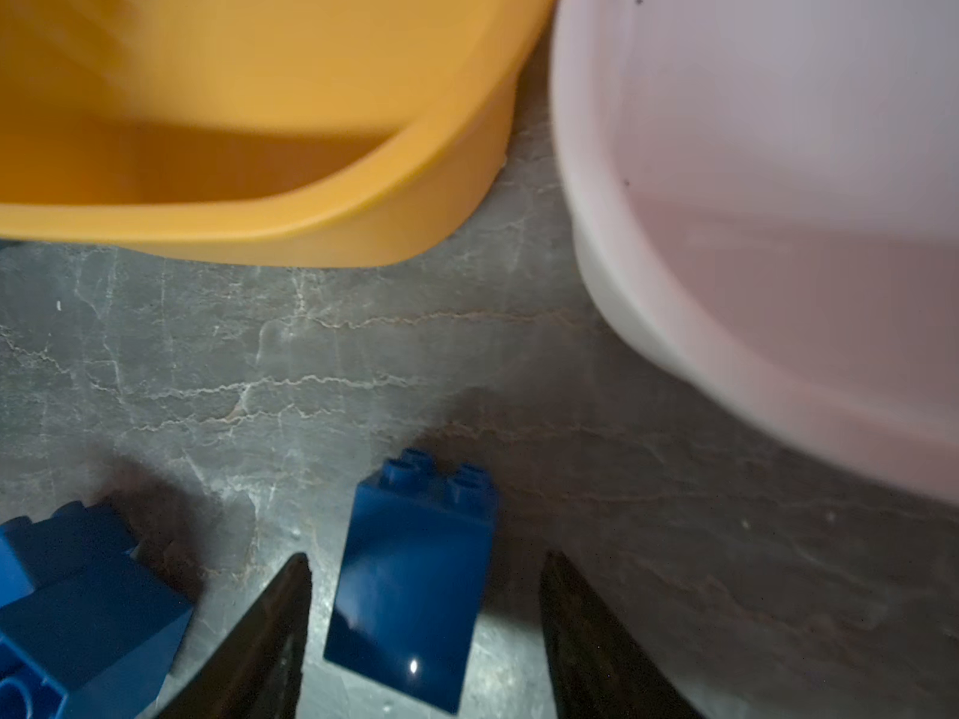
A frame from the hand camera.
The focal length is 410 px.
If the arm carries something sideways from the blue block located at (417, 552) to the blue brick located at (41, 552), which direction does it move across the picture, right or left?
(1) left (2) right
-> 1
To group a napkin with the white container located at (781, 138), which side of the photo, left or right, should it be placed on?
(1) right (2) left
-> 1
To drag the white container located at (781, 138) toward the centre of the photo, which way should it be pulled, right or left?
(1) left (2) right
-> 1
